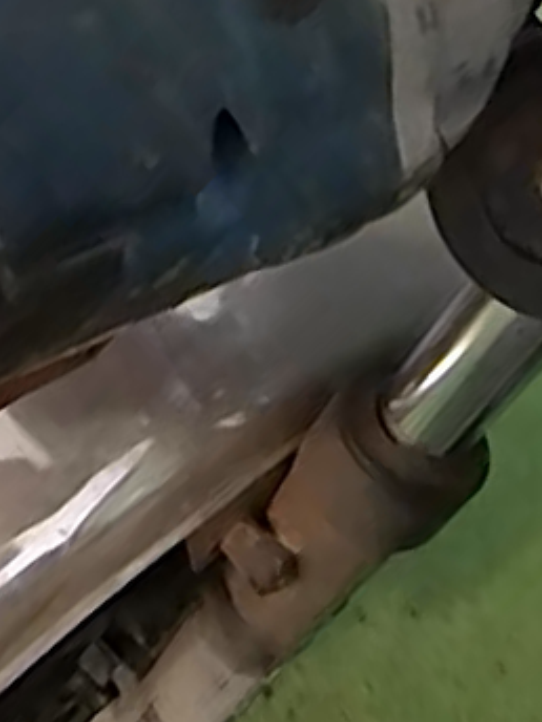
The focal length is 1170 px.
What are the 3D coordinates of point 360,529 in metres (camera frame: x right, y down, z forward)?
(0.029, 0.054, 0.372)

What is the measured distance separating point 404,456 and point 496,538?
2.148ft

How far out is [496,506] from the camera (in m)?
0.998

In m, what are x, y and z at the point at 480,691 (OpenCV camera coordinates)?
(0.165, 0.259, 0.894)

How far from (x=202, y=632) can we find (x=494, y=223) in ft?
0.833

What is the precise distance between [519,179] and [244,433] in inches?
6.12

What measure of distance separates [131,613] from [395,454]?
0.250 meters

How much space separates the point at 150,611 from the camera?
56.7 cm

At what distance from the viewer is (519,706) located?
0.884m

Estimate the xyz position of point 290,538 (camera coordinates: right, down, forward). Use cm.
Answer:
(0.7, 6.0, 39.3)

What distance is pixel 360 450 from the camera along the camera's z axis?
1.172 ft

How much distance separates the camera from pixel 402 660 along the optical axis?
0.908 m

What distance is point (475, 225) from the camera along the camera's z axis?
0.269 metres

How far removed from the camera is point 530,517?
99.4 centimetres

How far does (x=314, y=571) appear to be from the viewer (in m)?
0.400

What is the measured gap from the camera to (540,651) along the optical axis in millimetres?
917

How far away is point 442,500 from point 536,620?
2.043ft
